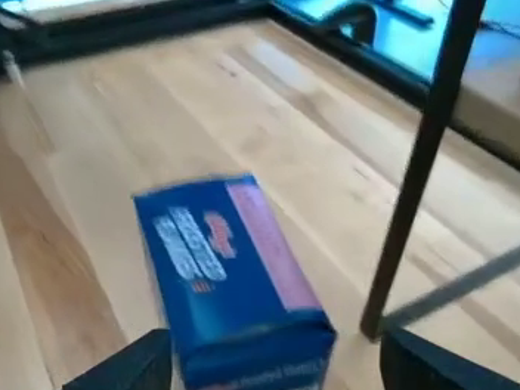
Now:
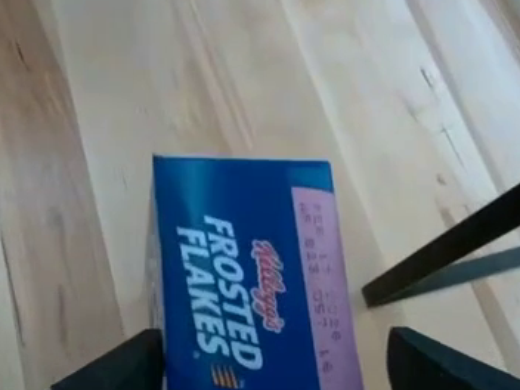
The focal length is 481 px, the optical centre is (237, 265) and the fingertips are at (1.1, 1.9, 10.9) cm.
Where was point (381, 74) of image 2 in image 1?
[325, 181]
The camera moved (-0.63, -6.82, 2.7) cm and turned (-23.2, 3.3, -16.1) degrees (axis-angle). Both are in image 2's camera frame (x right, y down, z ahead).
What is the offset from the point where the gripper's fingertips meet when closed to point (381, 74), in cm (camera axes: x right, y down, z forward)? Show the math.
Match in image 1: (325, 181)
Lens distortion: small
With the camera's turn undone = (325, 181) rotated by (23.2, -3.3, 16.1) degrees = (361, -13)
Shift in y = -13 - 74 = -87 px
Pixels from centre = -13 - 265 = -278 px
Depth = (focal length * move down - pixels from centre * move ahead) / shift = (481 * (-6.82) - (-278) * 2.7) / (-87) = (-3280.42 - (-750.6)) / (-87) = -2529.82 / (-87) = 29.1 cm
Right of the camera = (x - centre x) * depth / focal length = (381 - 237) * 29.1 / 481 = 8.7 cm
Down from the camera = (y - centre y) * depth / focal length = (74 - 265) * 29.1 / 481 = -11.6 cm
Offset = (right, down, depth) - fingertips = (8.7, -11.6, 29.1) - (1.1, 1.9, 10.9) = (7.6, -13.5, 18.2) cm
Would closing now pinch that exact spot? no
